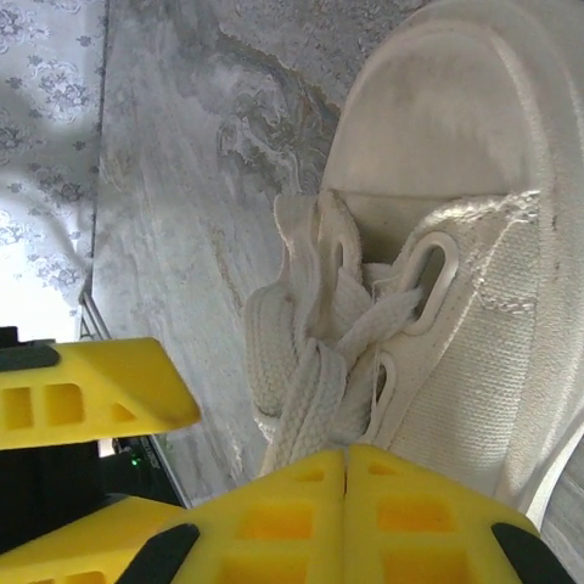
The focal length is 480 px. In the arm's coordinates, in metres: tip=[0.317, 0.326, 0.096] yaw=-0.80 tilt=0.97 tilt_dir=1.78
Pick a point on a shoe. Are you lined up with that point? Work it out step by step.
Shoe: pixel (448, 319)
Spot straight below the gripper: (417, 449)
Offset right in the image ≈ 0.008 m
Offset up in the image ≈ 0.030 m
Image right, in the arm's axes = (cos(yaw), sin(yaw)) = (cos(-0.80), sin(-0.80)) = (0.697, -0.717)
Image up, in the arm's axes = (-sin(yaw), cos(yaw)) = (0.717, 0.697)
Move = offset right × image right + offset up × image up = 0.008 × (0.697, -0.717) + 0.030 × (0.717, 0.697) = (0.027, 0.015) m
New position = tip + move = (0.317, 0.326) + (0.027, 0.015) = (0.344, 0.341) m
Length of the move = √(0.027² + 0.015²) = 0.031 m
Lined up (within 0.02 m)? 0.031 ≥ 0.02, so no
